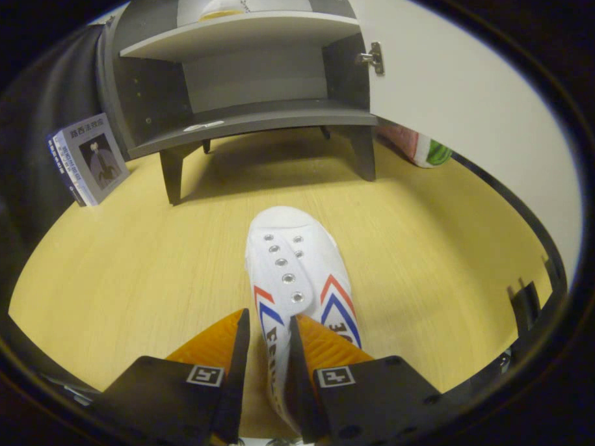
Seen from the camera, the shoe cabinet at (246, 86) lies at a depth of 404mm.
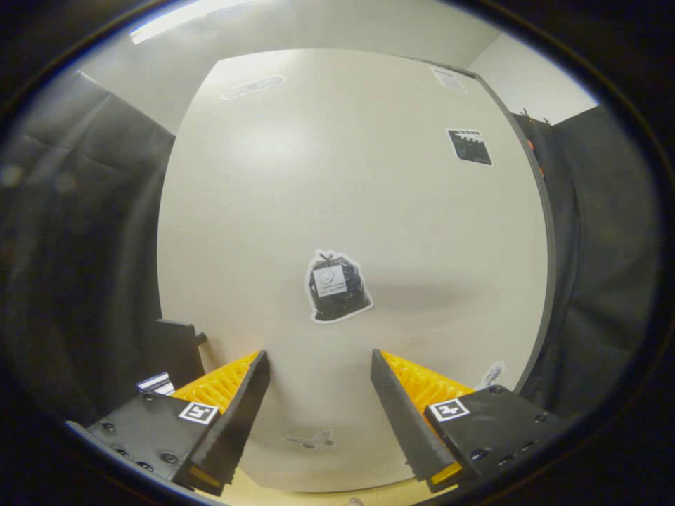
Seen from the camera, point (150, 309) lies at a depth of 589mm.
